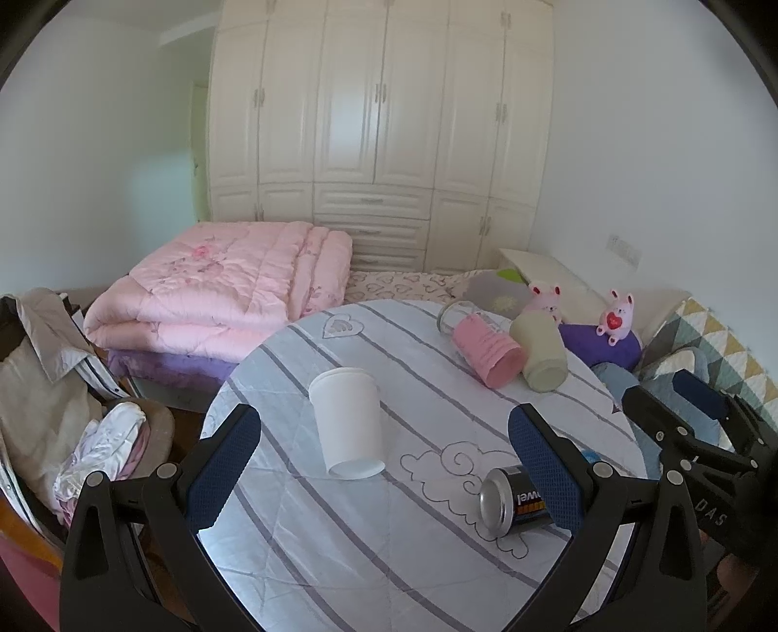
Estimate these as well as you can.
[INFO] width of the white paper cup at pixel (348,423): 2.4 inches
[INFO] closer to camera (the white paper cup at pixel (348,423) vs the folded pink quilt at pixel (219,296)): the white paper cup
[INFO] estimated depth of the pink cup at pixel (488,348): 13.8 inches
